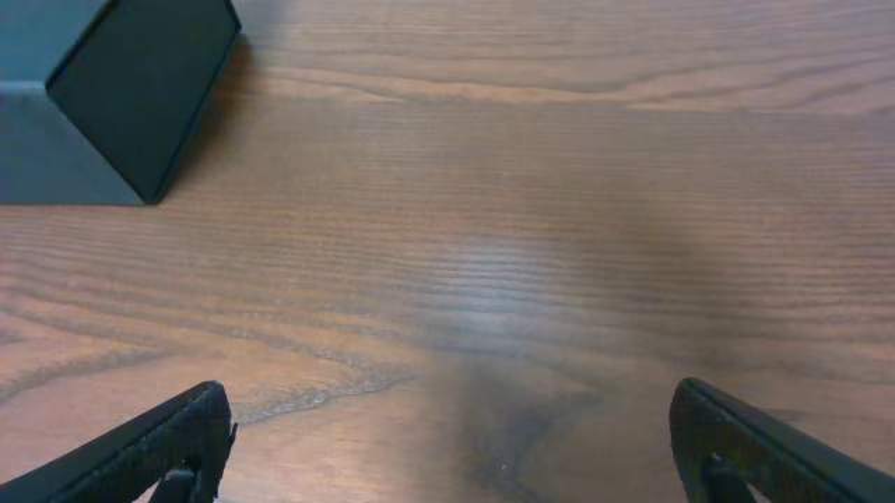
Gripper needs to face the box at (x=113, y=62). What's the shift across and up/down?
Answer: 16.6 centimetres to the left; 6.3 centimetres up
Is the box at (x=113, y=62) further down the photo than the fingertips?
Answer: no
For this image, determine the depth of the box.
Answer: 22.5 centimetres
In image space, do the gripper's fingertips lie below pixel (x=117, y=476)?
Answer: no
